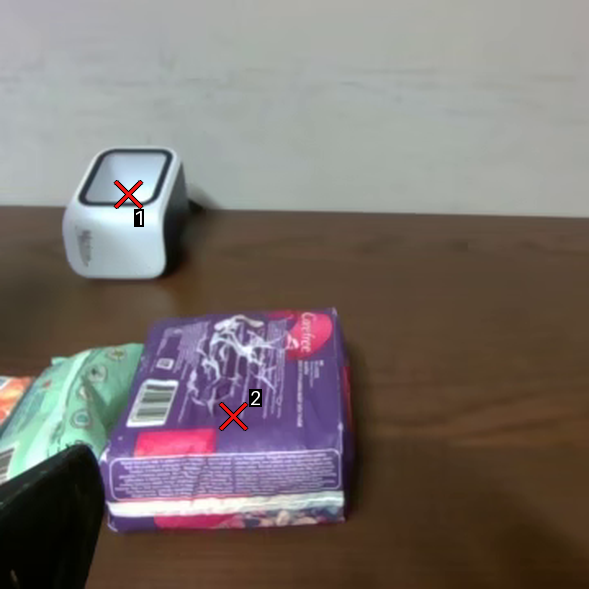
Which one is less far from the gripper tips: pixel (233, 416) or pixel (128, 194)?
Pixel (233, 416)
